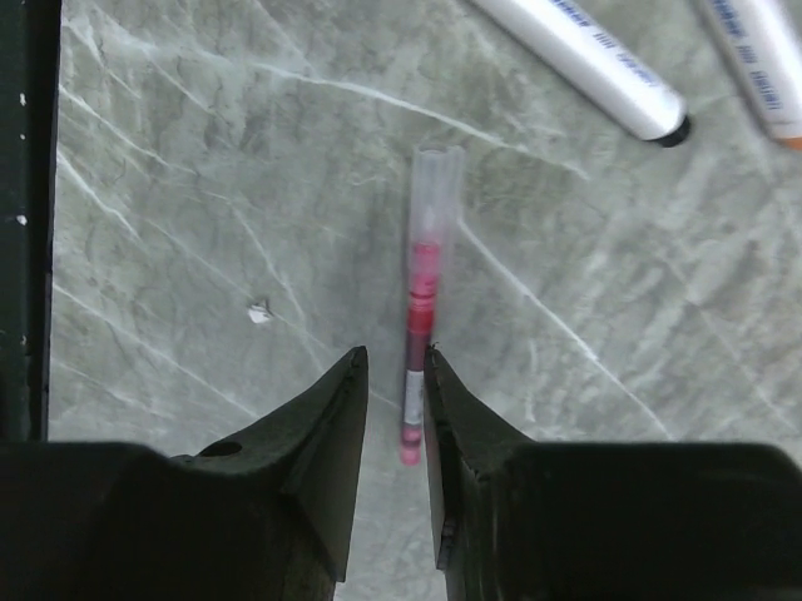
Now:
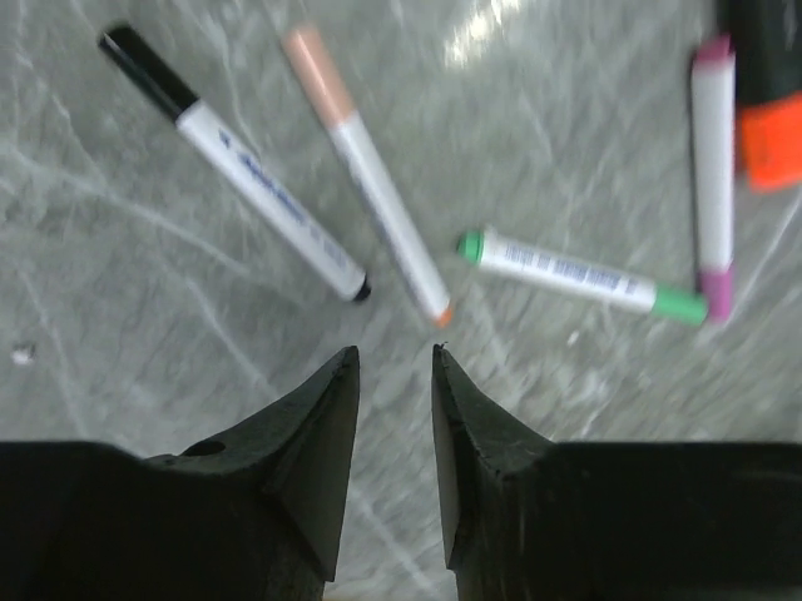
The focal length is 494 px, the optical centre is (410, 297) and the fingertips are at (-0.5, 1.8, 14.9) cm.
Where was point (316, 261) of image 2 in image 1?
[602, 86]
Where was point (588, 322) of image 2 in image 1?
out of view
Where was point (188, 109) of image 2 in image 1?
out of view
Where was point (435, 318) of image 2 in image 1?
[797, 139]
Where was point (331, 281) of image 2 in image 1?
[628, 117]
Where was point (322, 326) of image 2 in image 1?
[610, 199]
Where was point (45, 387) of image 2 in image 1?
[288, 346]
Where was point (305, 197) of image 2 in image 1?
out of view
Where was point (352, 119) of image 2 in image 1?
out of view
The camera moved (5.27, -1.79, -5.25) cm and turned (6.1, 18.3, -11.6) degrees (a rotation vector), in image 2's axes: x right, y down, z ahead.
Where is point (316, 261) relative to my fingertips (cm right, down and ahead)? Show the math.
In image 1: (602, 86)
Lens distortion: small
With the camera's turn undone = (602, 86) rotated by (-6.1, -18.3, 11.6) degrees = (461, 182)
Parallax in x = 461 - 316 = 145 px
Pixels from centre = 461 - 410 = 51 px
Depth = (focal length × move right - pixels from centre × move ahead) / parallax = (494 × 5.27 - 51 × (-5.25)) / 145 = (2603.38 - (-267.75)) / 145 = 2871.13 / 145 = 19.8 cm
Right of the camera = (x - centre x) × depth / focal length = (316 - 410) × 19.8 / 494 = -3.8 cm
Down from the camera = (y - centre y) × depth / focal length = (261 - 297) × 19.8 / 494 = -1.4 cm
From the fingertips = (right, down, depth) - fingertips = (-3.8, -1.4, 19.8) - (-0.5, 1.8, 14.9) = (-3.3, -3.2, 4.9) cm
Between the fingers? no
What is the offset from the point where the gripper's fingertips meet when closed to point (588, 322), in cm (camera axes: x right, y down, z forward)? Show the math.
In image 1: out of view, so can't triangulate
Depth by eye ≈ 23.3 cm
Right of the camera = (x - centre x) × depth / focal length = (588 - 410) × 23.3 / 494 = 8.4 cm
Down from the camera = (y - centre y) × depth / focal length = (322 - 297) × 23.3 / 494 = 1.2 cm
From the fingertips = (right, down, depth) - fingertips = (8.4, 1.2, 23.3) - (-0.5, 1.8, 14.9) = (8.9, -0.6, 8.4) cm
Between the fingers? no
